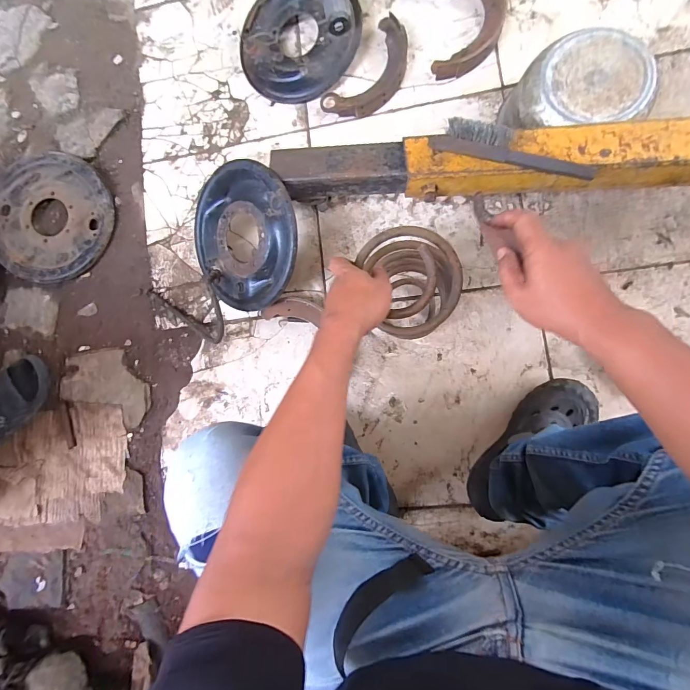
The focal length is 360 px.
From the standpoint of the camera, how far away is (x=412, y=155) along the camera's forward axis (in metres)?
0.59

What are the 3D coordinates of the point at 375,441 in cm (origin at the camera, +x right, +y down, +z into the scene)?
(5.7, 18.9, 72.1)

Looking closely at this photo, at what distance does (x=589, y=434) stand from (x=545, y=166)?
0.38m

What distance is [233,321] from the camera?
2.539 feet

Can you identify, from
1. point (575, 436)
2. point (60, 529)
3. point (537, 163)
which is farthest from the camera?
point (60, 529)

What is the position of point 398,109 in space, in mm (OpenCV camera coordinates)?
(109, -497, 771)

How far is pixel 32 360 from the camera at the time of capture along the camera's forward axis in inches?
30.39

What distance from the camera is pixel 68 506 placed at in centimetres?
73.9

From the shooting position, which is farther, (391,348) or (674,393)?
(391,348)

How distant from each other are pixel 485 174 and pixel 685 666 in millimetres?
590

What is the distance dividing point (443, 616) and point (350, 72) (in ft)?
3.10

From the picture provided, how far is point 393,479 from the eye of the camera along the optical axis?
0.71 metres

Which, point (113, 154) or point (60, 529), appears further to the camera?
point (113, 154)

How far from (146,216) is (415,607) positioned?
0.88 metres

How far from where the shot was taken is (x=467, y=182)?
603 millimetres

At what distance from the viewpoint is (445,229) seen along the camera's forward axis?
74.5 cm

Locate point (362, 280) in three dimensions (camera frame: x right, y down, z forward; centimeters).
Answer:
(1.7, -6.8, 38.8)

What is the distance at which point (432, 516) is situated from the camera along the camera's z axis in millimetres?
699

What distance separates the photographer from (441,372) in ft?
2.38

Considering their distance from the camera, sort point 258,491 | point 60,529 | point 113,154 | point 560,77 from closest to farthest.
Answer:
point 258,491
point 560,77
point 60,529
point 113,154

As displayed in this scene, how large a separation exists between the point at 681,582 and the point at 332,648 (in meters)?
0.29

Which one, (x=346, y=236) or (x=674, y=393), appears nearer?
(x=674, y=393)

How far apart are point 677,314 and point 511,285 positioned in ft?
1.84
